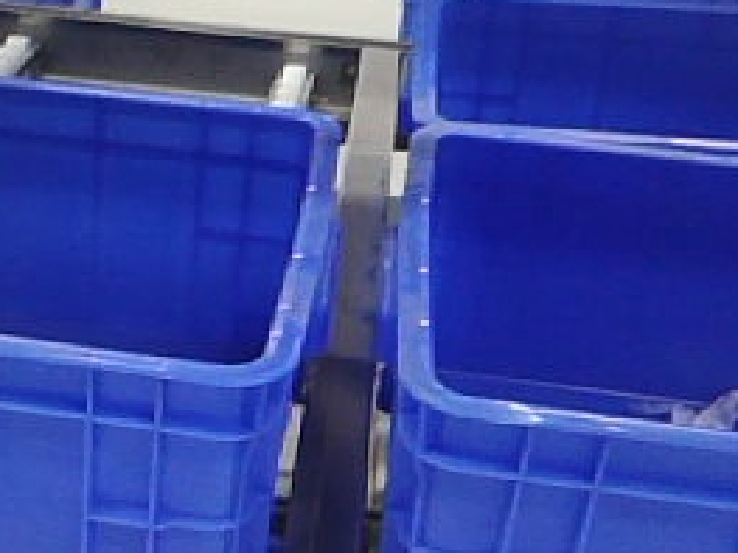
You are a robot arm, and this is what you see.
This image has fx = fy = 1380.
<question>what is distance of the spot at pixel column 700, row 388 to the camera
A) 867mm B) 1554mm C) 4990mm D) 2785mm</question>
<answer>A) 867mm</answer>
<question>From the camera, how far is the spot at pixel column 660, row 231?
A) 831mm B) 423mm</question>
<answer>A) 831mm</answer>
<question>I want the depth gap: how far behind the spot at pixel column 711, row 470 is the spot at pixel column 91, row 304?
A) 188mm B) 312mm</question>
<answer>B) 312mm</answer>
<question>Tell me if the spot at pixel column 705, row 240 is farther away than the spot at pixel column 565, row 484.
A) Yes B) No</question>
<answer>A) Yes</answer>
